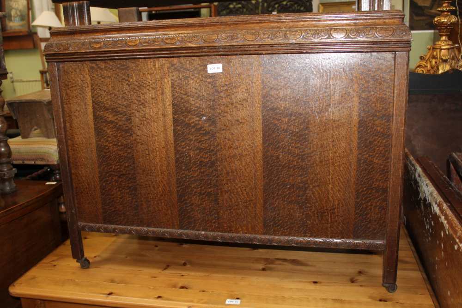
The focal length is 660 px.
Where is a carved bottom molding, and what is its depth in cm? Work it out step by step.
Pixel: (238, 236)
Opposite edges: (78, 227), (383, 245)
Size in pixels = sqrt((383 - 78)**2 + (245 - 227)**2) = 306 px
Real size ~ 119.0 cm
Distance from the camera = focal length * real size / size in pixels = 660 * 119.0 / 306 = 256.7 cm
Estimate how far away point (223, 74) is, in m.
2.442
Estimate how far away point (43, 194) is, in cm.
331.2
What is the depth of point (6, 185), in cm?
332.9
